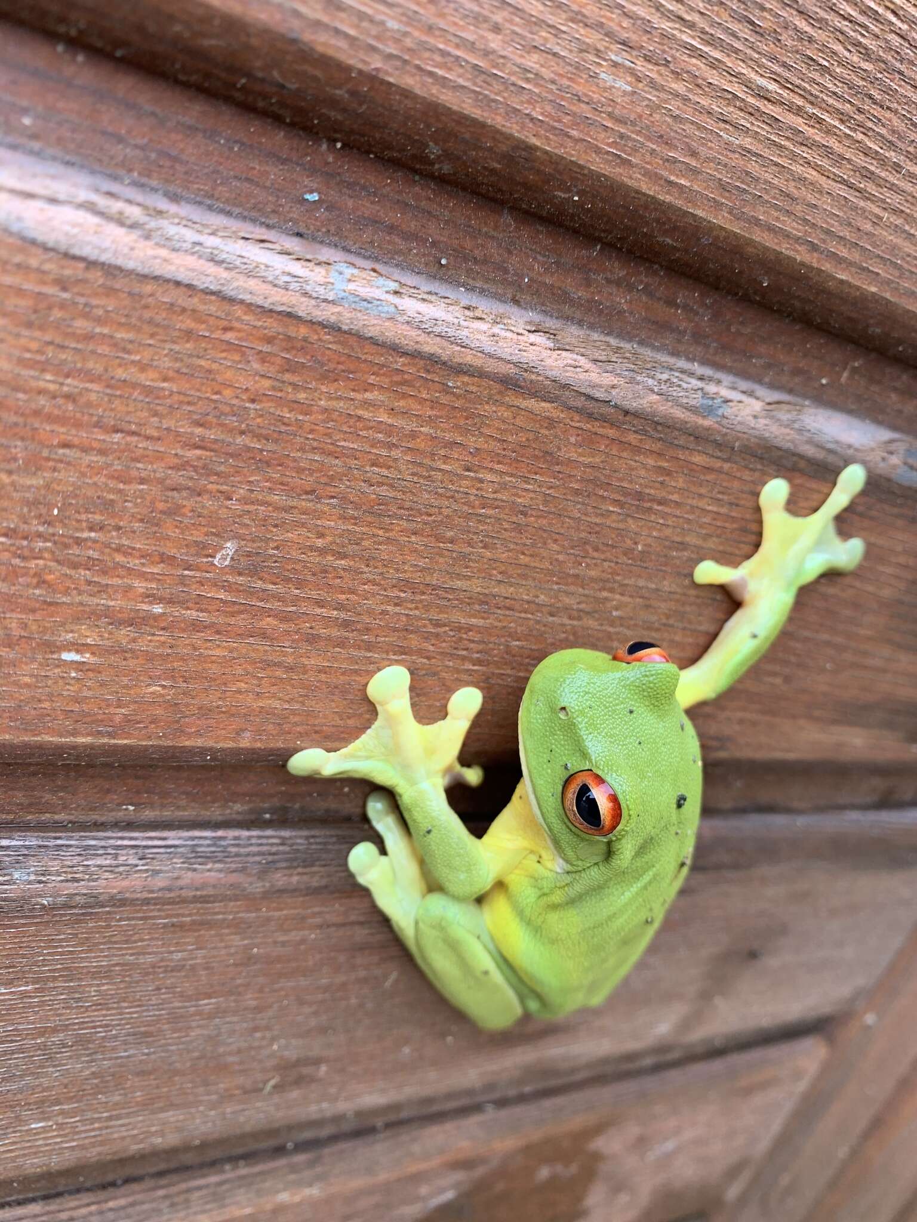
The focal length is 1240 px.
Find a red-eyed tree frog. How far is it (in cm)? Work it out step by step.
Position in the image: (566, 798)
Edges: (415, 959), (864, 475)
Size in pixels = √((864 − 415)² + (959 − 475)²) = 660 px
Real size ≈ 6.8 cm
Distance = focal length × real size ÷ size in pixels = 1240 × 6.8 ÷ 660 = 12.8 cm
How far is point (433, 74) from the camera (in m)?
0.098
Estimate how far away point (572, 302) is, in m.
0.114
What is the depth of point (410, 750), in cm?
12.3
